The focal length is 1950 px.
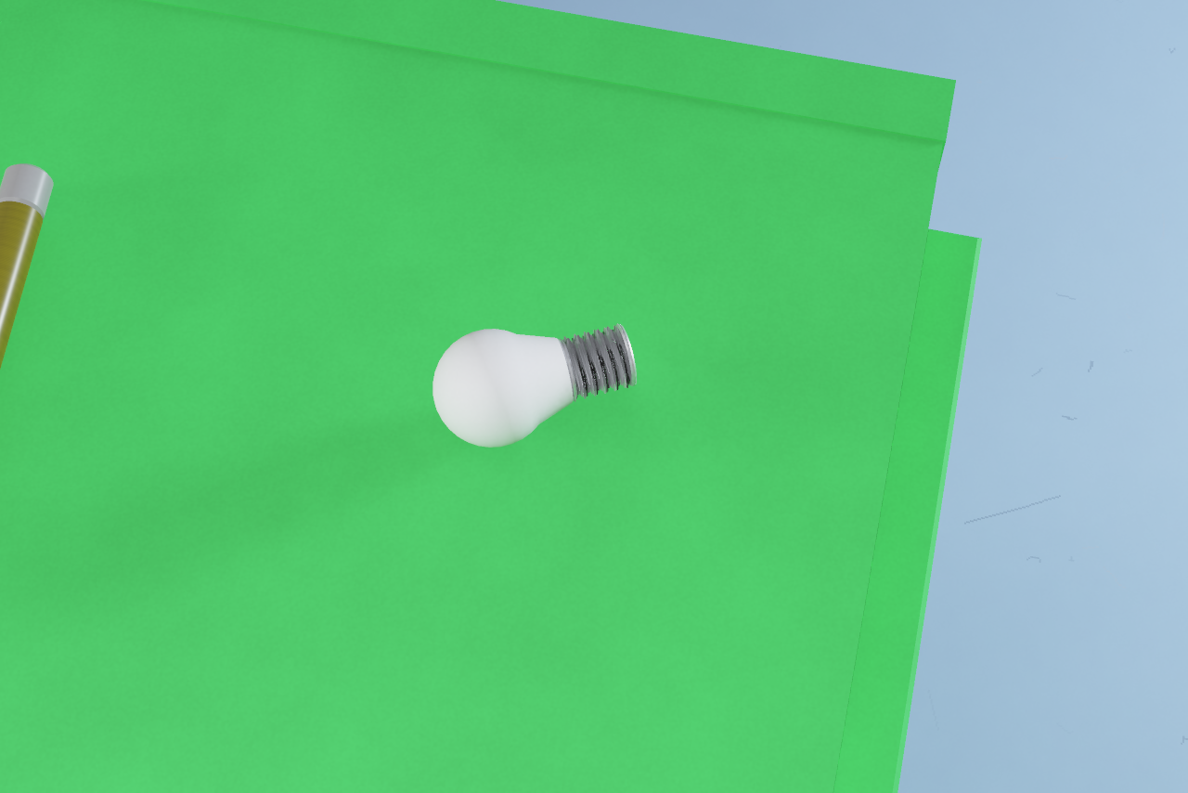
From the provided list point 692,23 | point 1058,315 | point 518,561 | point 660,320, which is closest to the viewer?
point 518,561

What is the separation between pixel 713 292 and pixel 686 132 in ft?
0.125

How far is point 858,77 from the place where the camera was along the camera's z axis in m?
0.394

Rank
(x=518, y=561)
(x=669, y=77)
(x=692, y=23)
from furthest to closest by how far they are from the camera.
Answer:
1. (x=692, y=23)
2. (x=669, y=77)
3. (x=518, y=561)

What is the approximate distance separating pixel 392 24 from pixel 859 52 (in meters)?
0.565

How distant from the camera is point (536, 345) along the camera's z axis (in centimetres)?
34.2

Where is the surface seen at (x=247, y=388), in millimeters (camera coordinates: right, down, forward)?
(-64, -1, 359)

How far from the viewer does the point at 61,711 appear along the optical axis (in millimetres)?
328

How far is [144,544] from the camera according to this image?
0.343m

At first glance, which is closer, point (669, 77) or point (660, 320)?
point (660, 320)

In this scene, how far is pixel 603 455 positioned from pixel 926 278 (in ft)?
0.275

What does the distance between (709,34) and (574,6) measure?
0.223 feet

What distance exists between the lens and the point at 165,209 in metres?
0.378

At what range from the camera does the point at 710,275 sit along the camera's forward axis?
1.217 feet

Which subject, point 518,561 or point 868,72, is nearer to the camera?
point 518,561

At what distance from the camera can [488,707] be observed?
32.8 centimetres

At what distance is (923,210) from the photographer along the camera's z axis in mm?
378

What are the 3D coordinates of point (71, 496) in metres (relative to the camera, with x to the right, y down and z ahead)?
(-0.093, 0.018, 0.348)

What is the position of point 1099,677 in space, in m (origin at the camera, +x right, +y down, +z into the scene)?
(0.201, 0.112, 0.775)

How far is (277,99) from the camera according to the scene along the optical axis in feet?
1.285

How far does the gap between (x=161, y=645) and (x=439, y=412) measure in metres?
0.062

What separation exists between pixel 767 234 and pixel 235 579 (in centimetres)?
12.0
